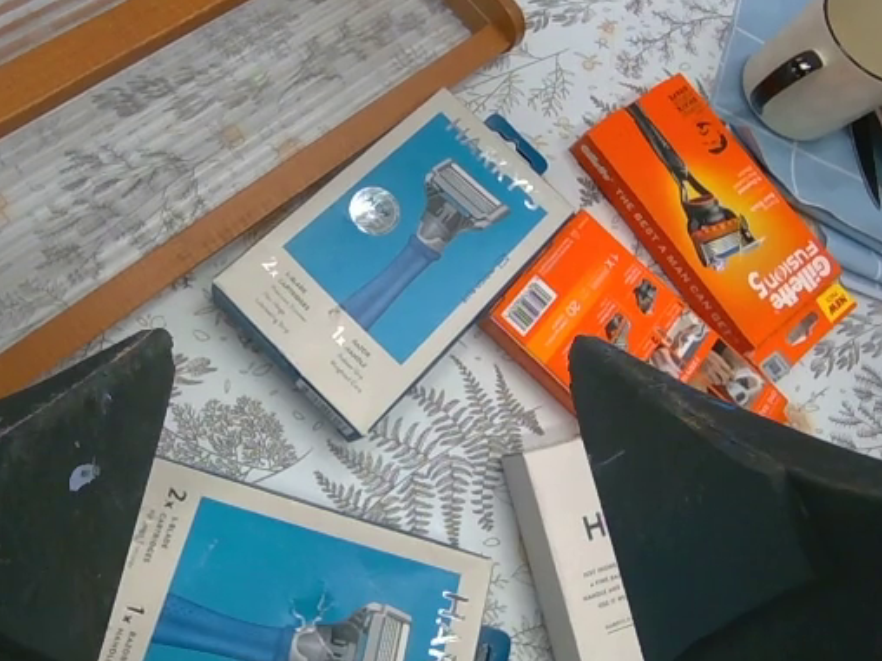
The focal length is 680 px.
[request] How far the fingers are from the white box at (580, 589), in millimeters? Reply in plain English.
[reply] The gap from the gripper tips to the white box at (580, 589) is around 263 millimeters.
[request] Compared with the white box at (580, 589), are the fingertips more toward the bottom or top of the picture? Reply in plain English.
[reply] The fingertips are nearer the top of the picture than the white box at (580, 589).
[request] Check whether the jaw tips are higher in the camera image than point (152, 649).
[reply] Yes.
